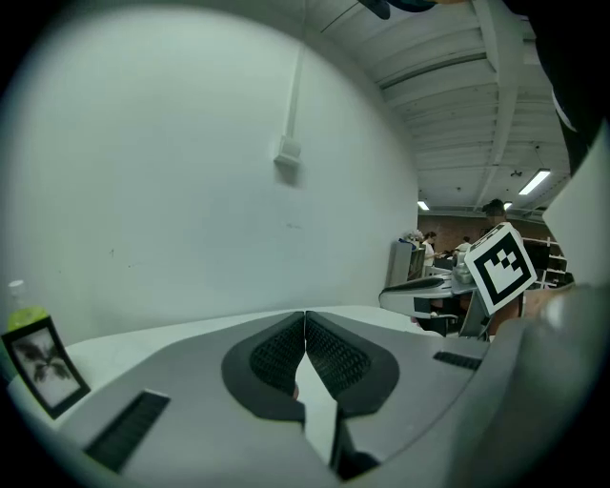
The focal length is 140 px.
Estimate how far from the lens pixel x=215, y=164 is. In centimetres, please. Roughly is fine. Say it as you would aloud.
thirty-seven centimetres

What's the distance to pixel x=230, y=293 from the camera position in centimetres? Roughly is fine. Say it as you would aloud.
forty-four centimetres

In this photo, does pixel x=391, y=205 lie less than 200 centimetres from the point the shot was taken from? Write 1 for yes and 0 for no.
1

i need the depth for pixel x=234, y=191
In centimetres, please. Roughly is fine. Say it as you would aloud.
forty-two centimetres

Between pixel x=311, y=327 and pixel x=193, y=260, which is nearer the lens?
pixel x=311, y=327

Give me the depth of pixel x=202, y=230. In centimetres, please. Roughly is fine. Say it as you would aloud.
thirty-seven centimetres

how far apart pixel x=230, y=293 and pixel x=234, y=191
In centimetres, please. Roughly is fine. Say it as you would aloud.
thirty-three centimetres

